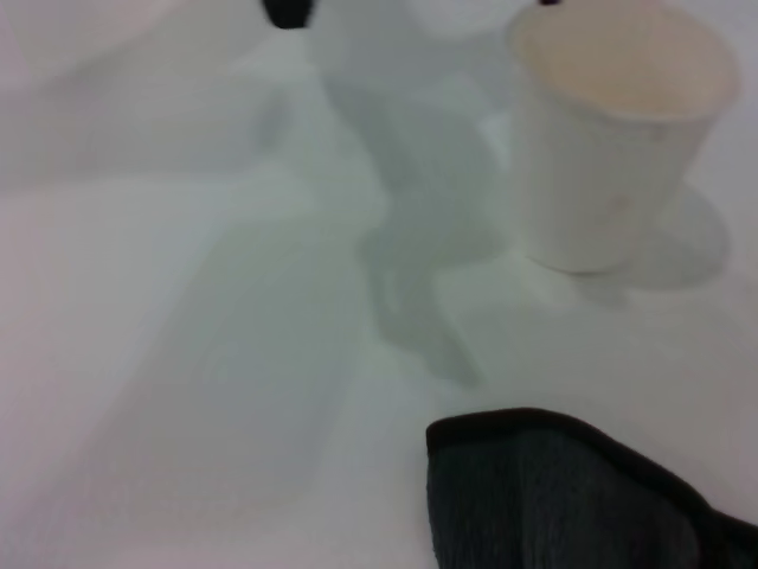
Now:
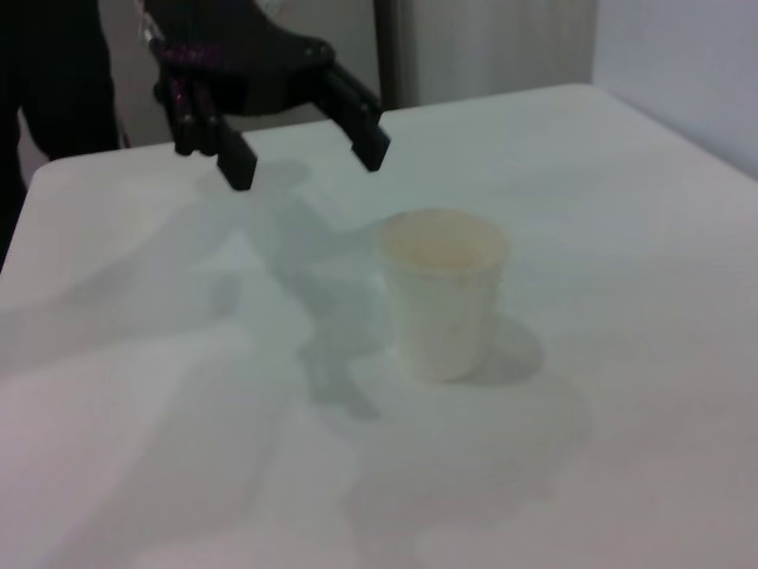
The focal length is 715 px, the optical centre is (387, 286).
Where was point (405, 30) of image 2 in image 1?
out of view
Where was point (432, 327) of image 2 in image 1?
[581, 202]
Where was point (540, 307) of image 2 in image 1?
[720, 165]
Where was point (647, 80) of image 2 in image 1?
out of view
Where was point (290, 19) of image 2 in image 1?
out of view
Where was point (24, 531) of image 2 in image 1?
out of view
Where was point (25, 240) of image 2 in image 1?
out of view
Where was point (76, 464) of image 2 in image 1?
[48, 347]
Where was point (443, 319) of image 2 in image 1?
[602, 192]
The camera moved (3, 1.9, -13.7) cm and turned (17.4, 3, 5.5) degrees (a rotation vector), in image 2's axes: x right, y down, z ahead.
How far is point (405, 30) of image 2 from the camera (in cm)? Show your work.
In image 1: out of view, so can't triangulate
Depth ≈ 195.2 cm
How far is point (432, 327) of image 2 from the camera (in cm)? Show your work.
In image 1: (581, 202)
Lens distortion: small
Corrected for the turn = (581, 202) rotated by (-17.4, -3, -5.5) degrees = (544, 404)
Disparity in x = 544 - 432 = 112 px
Pixels from centre = 544 - 387 = 157 px
Depth = (focal length * move right - pixels from centre * move ahead) / disparity = (715 * 3 - 157 * (-13.7)) / 112 = (2145 - (-2150.9)) / 112 = 4295.9 / 112 = 38.4 cm
